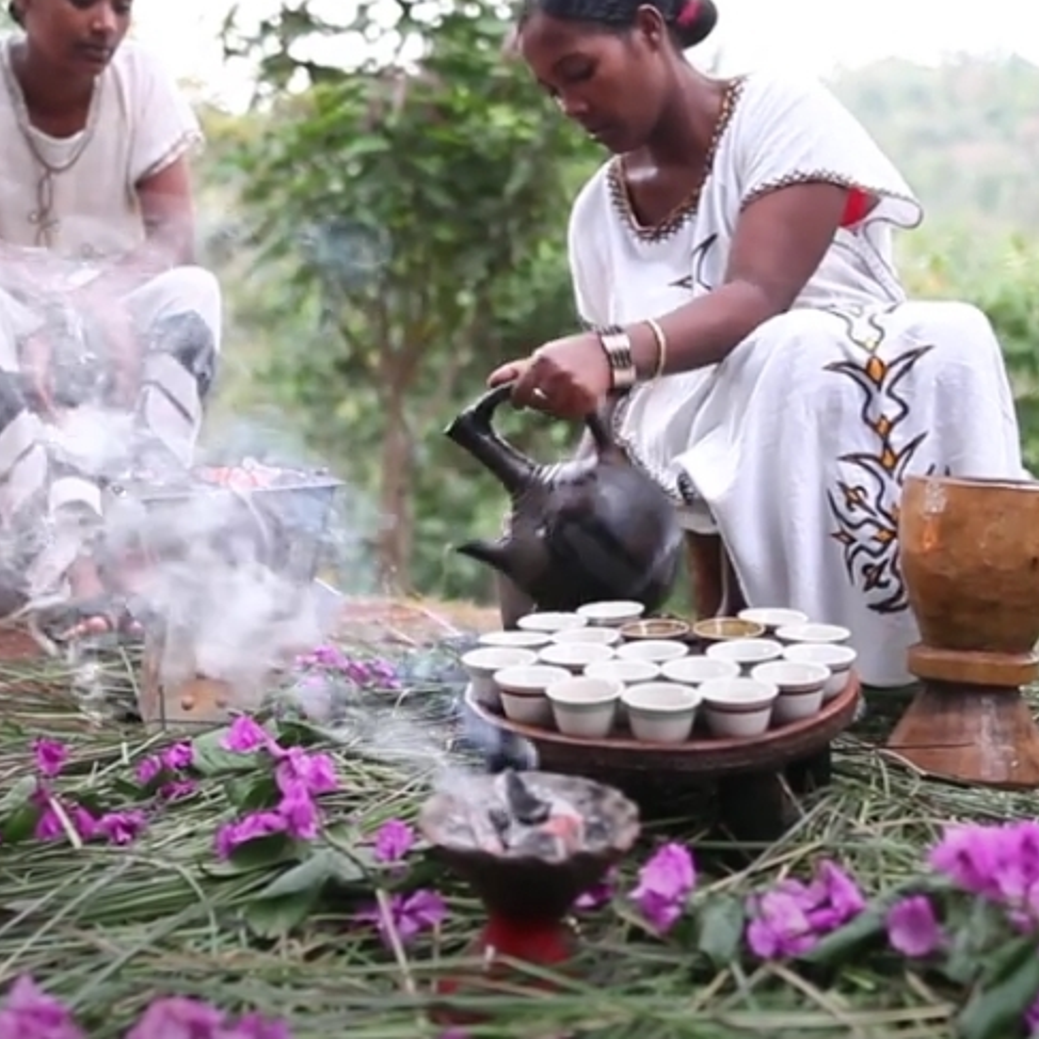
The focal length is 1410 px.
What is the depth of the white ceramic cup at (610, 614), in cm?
219.3
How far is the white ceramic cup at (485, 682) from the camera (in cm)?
191.5
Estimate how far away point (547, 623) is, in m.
2.146
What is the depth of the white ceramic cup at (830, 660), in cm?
194.5
